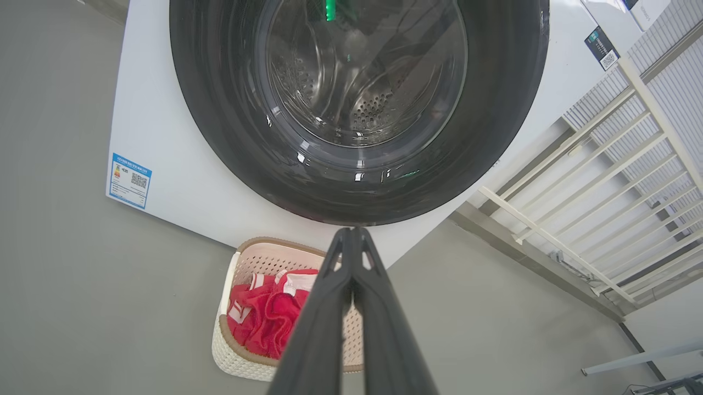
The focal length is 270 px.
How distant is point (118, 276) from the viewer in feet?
1.54

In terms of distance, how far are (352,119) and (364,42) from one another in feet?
0.42

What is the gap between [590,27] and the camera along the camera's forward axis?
364 millimetres

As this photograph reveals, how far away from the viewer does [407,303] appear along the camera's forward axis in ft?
3.06

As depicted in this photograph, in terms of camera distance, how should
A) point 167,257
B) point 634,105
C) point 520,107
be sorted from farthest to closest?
point 634,105, point 167,257, point 520,107

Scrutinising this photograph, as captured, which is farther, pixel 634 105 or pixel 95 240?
pixel 634 105

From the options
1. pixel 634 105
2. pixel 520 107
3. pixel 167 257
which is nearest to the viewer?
pixel 520 107

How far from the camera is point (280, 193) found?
1.696 ft

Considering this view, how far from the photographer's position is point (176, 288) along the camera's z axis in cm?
51.9

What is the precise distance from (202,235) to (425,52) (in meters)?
0.59

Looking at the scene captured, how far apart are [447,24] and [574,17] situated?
6.94 inches

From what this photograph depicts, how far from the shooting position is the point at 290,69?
0.47 metres

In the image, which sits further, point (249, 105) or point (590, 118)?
point (590, 118)

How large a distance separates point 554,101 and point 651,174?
5.023 feet

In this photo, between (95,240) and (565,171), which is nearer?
(95,240)

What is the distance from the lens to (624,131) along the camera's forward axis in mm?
1223

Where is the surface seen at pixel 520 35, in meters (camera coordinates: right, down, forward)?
(0.225, -0.234, 0.350)

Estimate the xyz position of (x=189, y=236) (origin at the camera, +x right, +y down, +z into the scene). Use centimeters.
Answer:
(-37.2, 6.2, 60.5)

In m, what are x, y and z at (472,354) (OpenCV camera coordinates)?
(0.426, 0.521, 0.948)

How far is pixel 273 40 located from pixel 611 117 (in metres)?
1.61

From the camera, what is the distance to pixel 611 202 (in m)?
1.48

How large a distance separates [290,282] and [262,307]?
67 mm

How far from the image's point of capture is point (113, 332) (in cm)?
41.6
